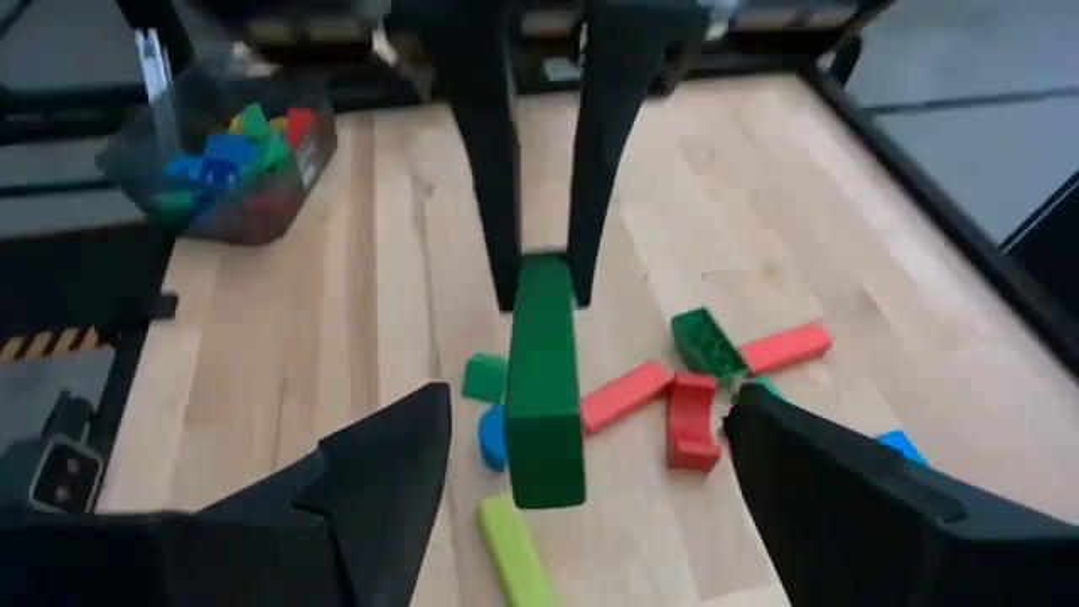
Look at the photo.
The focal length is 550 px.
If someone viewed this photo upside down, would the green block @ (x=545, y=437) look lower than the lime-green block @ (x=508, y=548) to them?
yes
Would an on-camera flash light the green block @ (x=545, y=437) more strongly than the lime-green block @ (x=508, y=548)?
yes
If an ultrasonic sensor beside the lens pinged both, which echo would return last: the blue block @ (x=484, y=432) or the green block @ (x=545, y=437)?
the blue block
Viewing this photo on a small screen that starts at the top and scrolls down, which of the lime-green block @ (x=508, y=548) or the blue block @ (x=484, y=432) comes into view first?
the blue block
